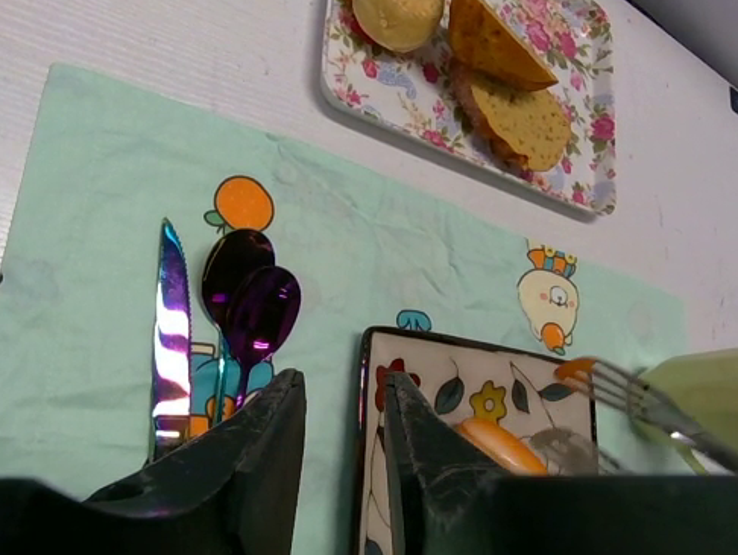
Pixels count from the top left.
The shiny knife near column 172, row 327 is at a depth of thirty-one centimetres.
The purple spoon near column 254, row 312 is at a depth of thirty-one centimetres.
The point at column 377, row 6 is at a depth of thirty-nine centimetres.
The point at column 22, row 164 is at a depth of twenty-eight centimetres.
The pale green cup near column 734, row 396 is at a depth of forty-two centimetres.
